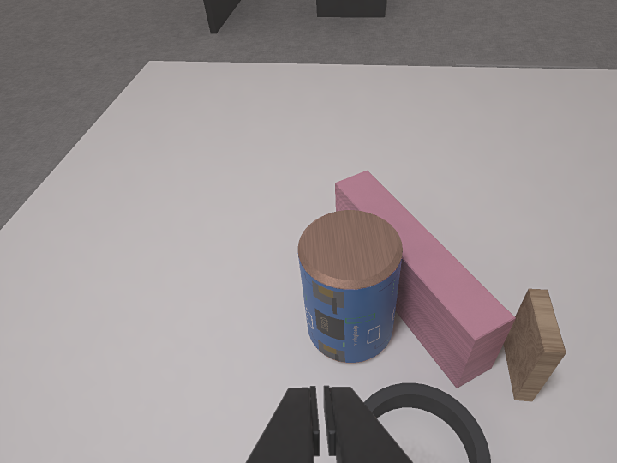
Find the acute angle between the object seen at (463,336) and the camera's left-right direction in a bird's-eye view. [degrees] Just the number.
63
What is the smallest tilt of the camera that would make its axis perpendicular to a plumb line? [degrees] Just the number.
46
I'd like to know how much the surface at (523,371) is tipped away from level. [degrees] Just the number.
90
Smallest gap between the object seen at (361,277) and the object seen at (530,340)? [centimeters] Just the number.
9
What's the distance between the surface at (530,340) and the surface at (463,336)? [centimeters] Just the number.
5
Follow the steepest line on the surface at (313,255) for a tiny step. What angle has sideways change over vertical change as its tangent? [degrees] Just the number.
90
